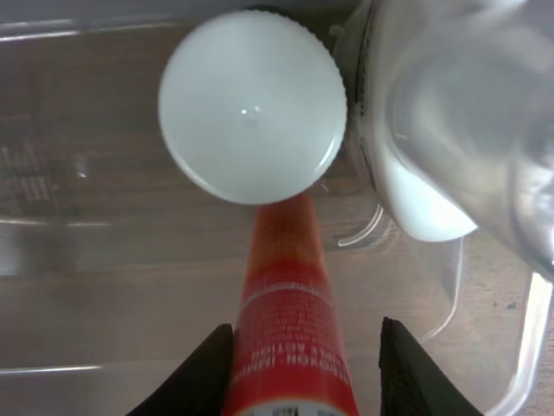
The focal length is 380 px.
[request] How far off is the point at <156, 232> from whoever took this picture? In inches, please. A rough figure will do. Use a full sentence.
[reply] In camera coordinates, the point at <156, 232> has a depth of 8 inches.
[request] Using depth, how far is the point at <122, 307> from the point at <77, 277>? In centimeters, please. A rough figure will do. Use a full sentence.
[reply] The distance of the point at <122, 307> from the point at <77, 277> is about 3 centimeters.
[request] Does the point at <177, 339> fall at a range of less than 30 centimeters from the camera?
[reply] Yes
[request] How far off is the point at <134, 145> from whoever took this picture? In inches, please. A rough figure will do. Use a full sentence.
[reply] From the viewpoint of this photo, the point at <134, 145> is 7 inches away.
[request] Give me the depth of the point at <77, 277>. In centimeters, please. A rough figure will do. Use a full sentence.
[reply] From the viewpoint of this photo, the point at <77, 277> is 21 centimeters away.
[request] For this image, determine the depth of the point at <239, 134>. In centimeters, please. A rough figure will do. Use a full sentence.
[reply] In this image, the depth of the point at <239, 134> is roughly 6 centimeters.
